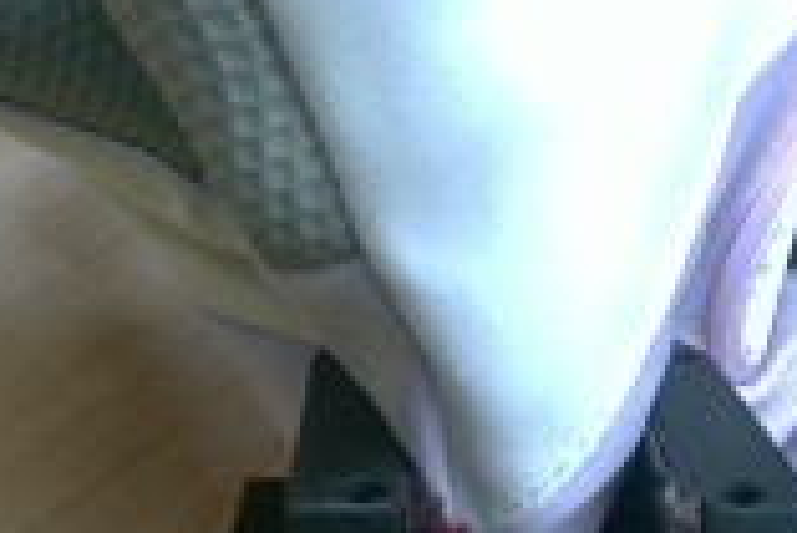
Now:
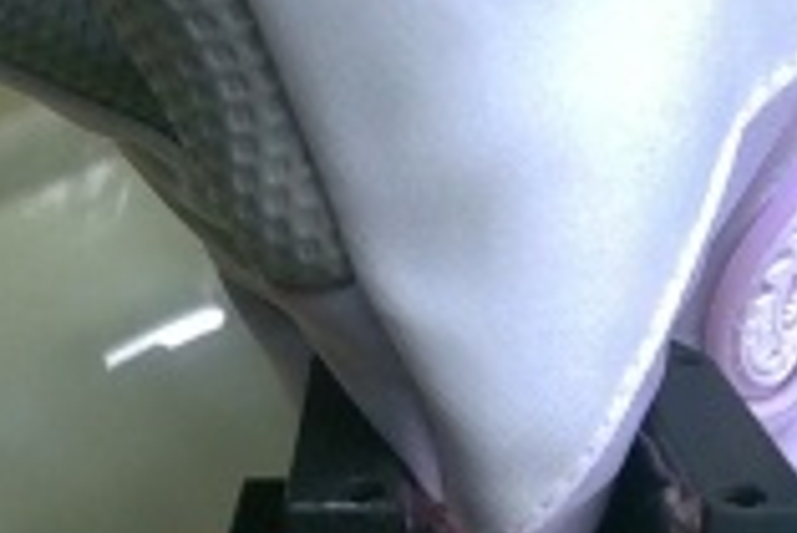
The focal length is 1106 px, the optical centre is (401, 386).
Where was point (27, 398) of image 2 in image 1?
out of view
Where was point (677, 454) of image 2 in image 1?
on the gripper
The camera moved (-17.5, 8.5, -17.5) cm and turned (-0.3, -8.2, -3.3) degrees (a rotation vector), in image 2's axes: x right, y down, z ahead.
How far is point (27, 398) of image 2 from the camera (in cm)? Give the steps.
In image 1: out of view, so can't triangulate
Depth ≈ 24.9 cm
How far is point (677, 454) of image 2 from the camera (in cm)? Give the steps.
In image 1: it moves with the camera, so can't triangulate
Depth ≈ 8.0 cm
